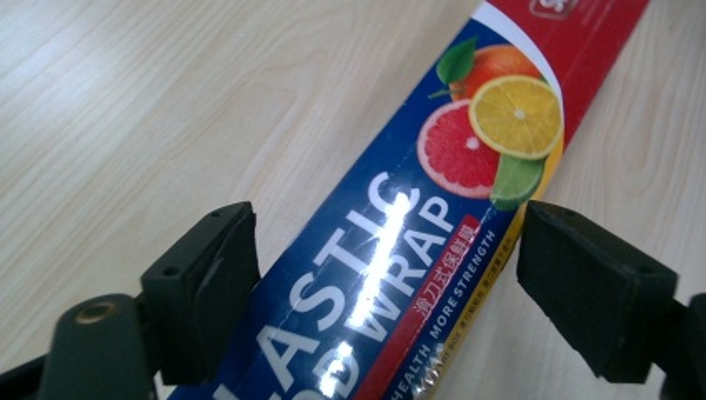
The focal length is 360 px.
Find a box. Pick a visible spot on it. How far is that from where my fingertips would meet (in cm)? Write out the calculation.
Where the fingertips would meet: at (385, 220), depth ≈ 11.2 cm
Box: at (372, 294), depth ≈ 8.0 cm
Forward = object depth − fingertip depth = 8.0 − 11.2 = -3.2 cm
Right of the fingertips ≈ -0.6 cm
Down from the fingertips ≈ 1.4 cm
Total distance = √(forward² + right² + down²) = √((-3.2)² + (-0.6)² + 1.4²) = 3.5 cm
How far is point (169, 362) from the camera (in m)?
0.06
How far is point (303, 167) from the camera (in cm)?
16.0
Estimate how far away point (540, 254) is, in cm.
7.9
